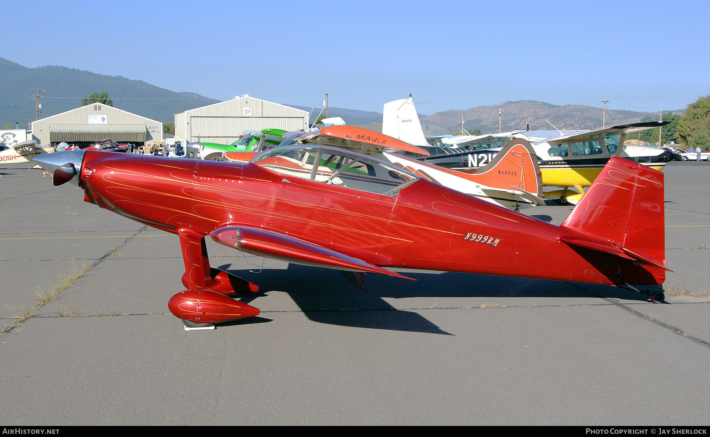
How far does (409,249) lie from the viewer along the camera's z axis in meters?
5.21

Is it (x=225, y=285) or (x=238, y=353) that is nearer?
(x=238, y=353)

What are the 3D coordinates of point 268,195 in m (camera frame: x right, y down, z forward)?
(-0.91, -0.25, 5.12)

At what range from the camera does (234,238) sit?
173 inches

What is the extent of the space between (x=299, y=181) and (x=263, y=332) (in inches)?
63.3

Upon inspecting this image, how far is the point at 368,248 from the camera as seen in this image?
204 inches

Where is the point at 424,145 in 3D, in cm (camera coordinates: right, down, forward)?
(336, -353, 2350)

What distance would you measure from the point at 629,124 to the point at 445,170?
560 cm

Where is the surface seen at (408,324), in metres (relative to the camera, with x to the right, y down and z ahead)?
(0.55, 1.09, 5.05)

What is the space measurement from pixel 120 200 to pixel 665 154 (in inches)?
673

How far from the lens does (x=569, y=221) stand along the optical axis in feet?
18.2

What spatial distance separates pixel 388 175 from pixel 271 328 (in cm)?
204

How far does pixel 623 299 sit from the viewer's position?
594 centimetres

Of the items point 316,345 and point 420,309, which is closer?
point 316,345

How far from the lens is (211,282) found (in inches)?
214

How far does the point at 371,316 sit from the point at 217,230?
1853 mm

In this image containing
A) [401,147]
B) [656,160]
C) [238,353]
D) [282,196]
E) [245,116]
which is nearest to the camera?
[238,353]

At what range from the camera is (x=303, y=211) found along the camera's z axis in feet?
16.8

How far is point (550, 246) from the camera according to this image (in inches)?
209

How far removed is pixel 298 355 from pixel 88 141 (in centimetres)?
8820

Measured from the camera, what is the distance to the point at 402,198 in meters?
5.21

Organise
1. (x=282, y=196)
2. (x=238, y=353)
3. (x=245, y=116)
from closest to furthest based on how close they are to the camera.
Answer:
(x=238, y=353), (x=282, y=196), (x=245, y=116)
